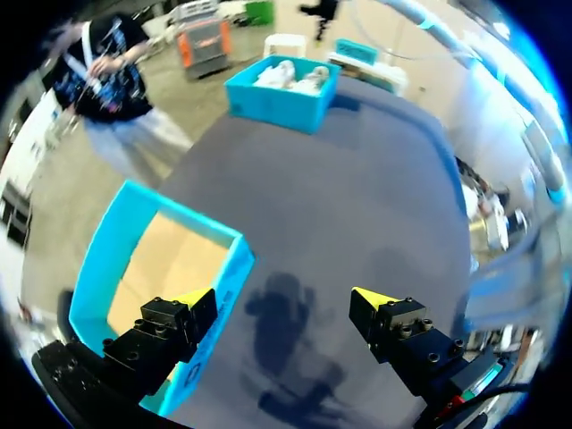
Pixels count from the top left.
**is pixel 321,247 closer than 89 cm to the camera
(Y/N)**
Y

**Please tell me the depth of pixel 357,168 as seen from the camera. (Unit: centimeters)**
Maybe 49.2 cm.

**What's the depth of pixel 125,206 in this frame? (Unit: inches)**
Its depth is about 11.8 in.

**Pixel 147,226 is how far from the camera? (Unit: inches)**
Close to 15.2 in.

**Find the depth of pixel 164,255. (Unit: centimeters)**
Around 36.3 cm.

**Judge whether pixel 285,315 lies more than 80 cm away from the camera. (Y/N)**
N

